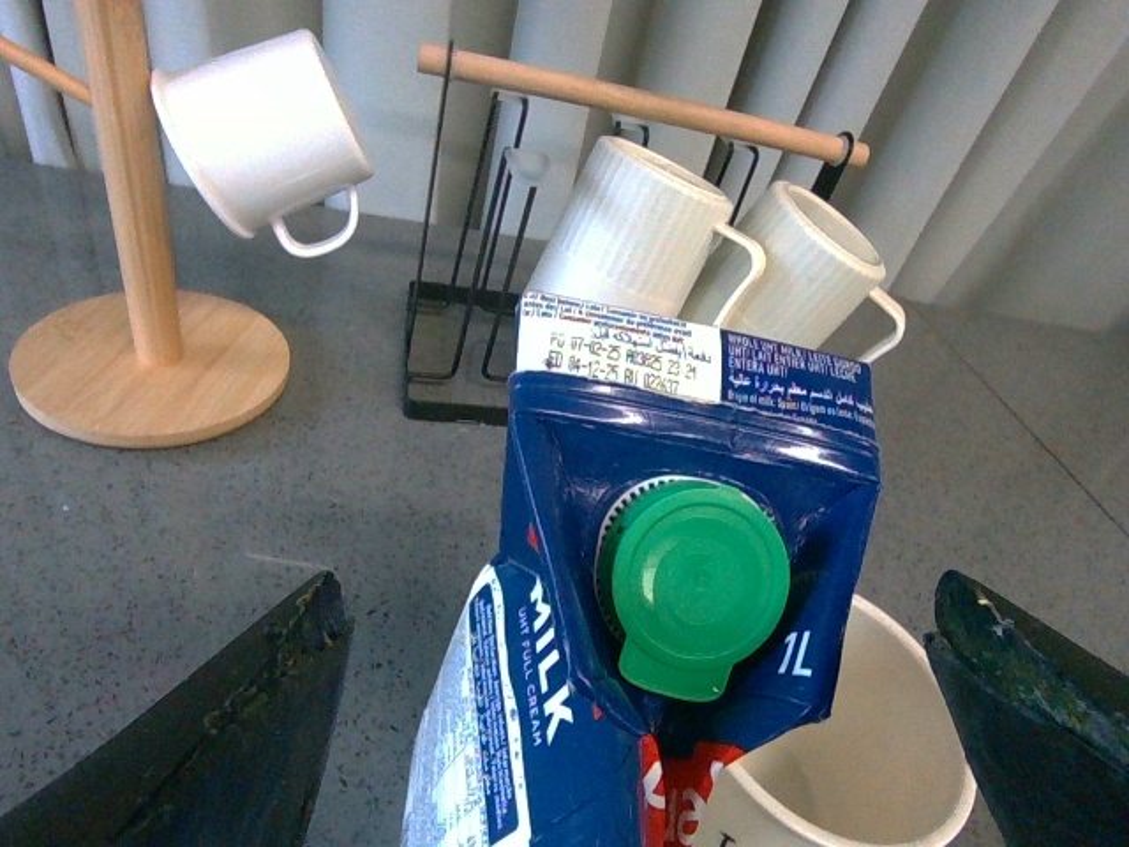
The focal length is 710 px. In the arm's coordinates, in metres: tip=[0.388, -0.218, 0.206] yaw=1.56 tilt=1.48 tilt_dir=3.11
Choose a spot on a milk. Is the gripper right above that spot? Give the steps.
Milk: at (688, 459)
Where the gripper would land: (620, 594)
Gap right in the picture ≈ 0.009 m
Gap up in the picture ≈ 0.018 m
Picture right, in the arm's axes = (cos(yaw), sin(yaw)) = (cos(1.56), sin(1.56)) = (0.011, 1.000)
Picture up, in the arm's axes = (-sin(yaw), cos(yaw)) = (-1.000, 0.011)
Move = gap right × picture right + gap up × picture up = 0.009 × (0.011, 1.000) + 0.018 × (-1.000, 0.011) = (-0.018, 0.009) m
New position = tip + move = (0.388, -0.218) + (-0.018, 0.009) = (0.370, -0.209) m
Distance to move = √((-0.018)² + 0.009²) = 0.02012 m
Lined up (within 0.02 m)? 0.02012 ≥ 0.02, so no
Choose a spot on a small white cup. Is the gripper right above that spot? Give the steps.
Small white cup: at (263, 134)
Where the gripper would land: (620, 594)
Gap right in the picture ≈ -0.132 m
Gap up in the picture ≈ 0.235 m
Picture right, in the arm's axes = (cos(yaw), sin(yaw)) = (cos(1.56), sin(1.56)) = (0.011, 1.000)
Picture up, in the arm's axes = (-sin(yaw), cos(yaw)) = (-1.000, 0.011)
Move = gap right × picture right + gap up × picture up = -0.132 × (0.011, 1.000) + 0.235 × (-1.000, 0.011) = (-0.236, -0.129) m
New position = tip + move = (0.388, -0.218) + (-0.236, -0.129) = (0.152, -0.347) m
Distance to move = √((-0.236)² + (-0.129)²) = 0.269 m
Lined up (within 0.02 m)? 0.269 ≥ 0.02, so no
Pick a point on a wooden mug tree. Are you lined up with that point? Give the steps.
Wooden mug tree: at (142, 263)
Where the gripper would land: (620, 594)
Gap right in the picture ≈ -0.187 m
Gap up in the picture ≈ 0.239 m
Picture right, in the arm's axes = (cos(yaw), sin(yaw)) = (cos(1.56), sin(1.56)) = (0.011, 1.000)
Picture up, in the arm's axes = (-sin(yaw), cos(yaw)) = (-1.000, 0.011)
Move = gap right × picture right + gap up × picture up = -0.187 × (0.011, 1.000) + 0.239 × (-1.000, 0.011) = (-0.241, -0.184) m
New position = tip + move = (0.388, -0.218) + (-0.241, -0.184) = (0.147, -0.402) m
Distance to move = √((-0.241)² + (-0.184)²) = 0.303 m
Lined up (within 0.02 m)? 0.303 ≥ 0.02, so no
